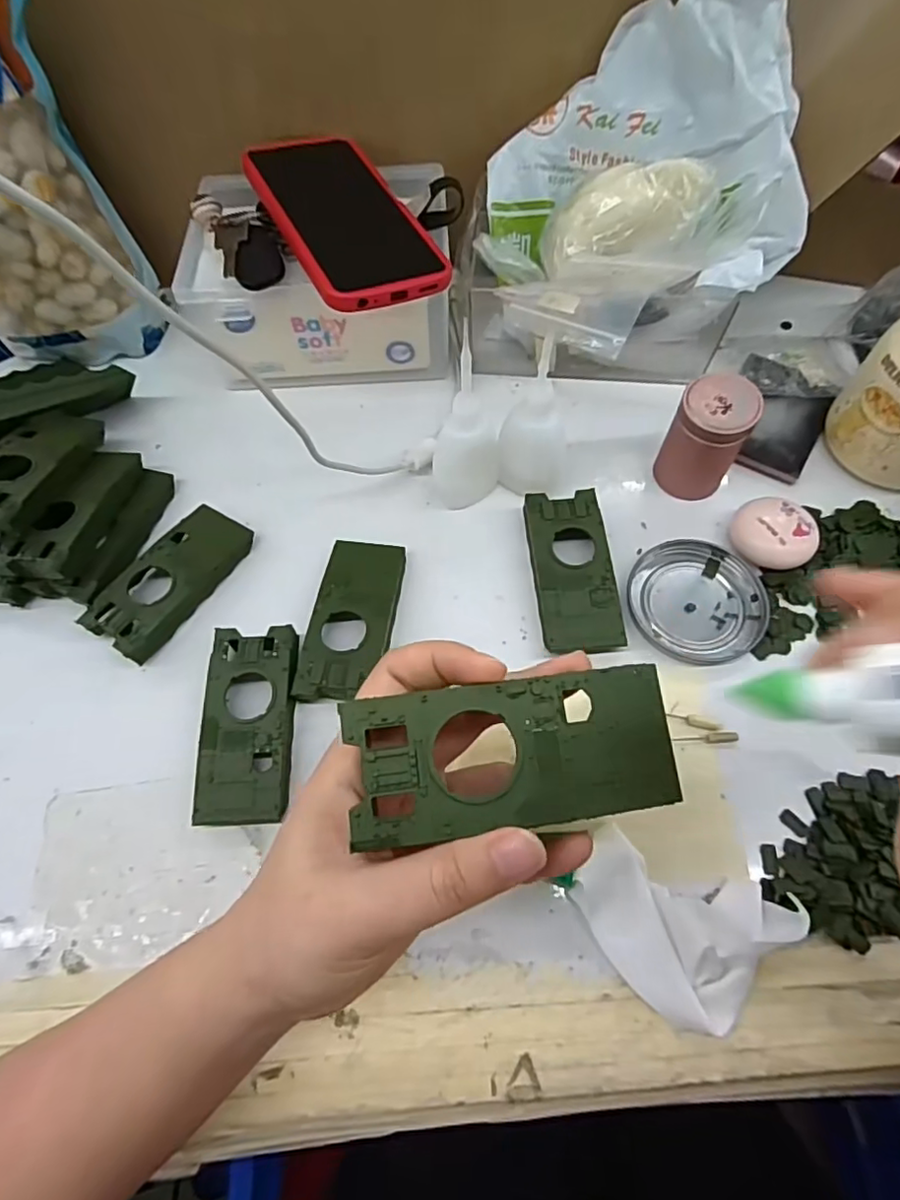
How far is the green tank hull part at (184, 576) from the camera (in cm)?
36.3
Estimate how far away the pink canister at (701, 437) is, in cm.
36.7
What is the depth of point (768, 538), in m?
0.351
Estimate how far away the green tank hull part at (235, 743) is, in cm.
32.1
